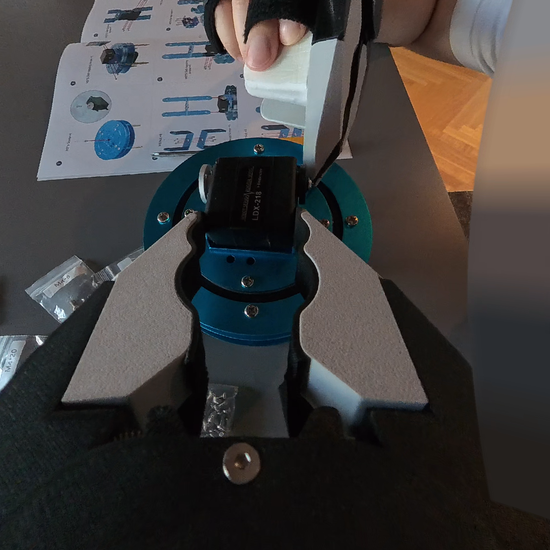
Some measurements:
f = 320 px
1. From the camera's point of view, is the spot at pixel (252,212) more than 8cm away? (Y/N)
Y
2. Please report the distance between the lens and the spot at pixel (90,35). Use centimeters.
34.4cm
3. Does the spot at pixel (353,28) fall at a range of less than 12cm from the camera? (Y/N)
N
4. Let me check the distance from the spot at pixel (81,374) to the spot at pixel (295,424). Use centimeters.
15.8cm
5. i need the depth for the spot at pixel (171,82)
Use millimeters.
301mm
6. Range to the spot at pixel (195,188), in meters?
0.175m
